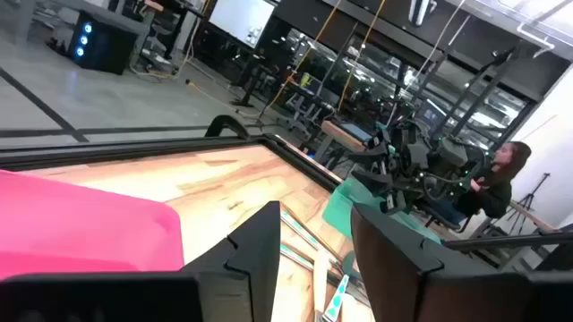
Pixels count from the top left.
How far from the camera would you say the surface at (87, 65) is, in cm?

It's roughly 253 centimeters from the lens.

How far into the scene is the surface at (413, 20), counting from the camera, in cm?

348 centimeters from the camera.

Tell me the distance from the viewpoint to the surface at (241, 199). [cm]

About 48 centimeters from the camera.

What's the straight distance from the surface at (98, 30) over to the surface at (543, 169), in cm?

Straight line: 568 centimeters.

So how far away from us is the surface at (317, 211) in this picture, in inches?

That's 24 inches.

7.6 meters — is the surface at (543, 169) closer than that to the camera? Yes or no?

yes

